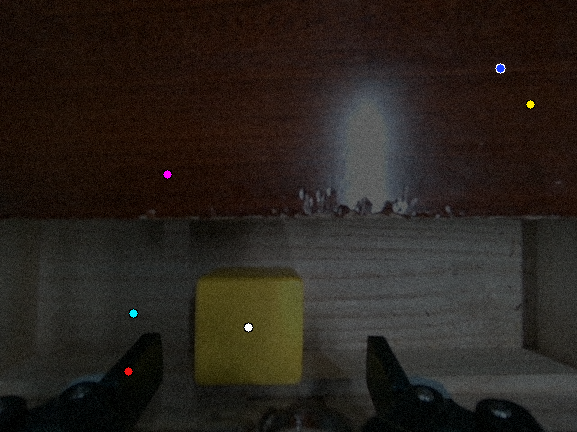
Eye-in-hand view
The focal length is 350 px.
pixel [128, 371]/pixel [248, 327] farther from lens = pixel [248, 327]
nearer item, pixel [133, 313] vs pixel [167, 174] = pixel [167, 174]
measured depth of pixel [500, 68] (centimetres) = 13.2
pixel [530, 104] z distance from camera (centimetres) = 13.2
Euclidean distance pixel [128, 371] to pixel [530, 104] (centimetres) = 17.6
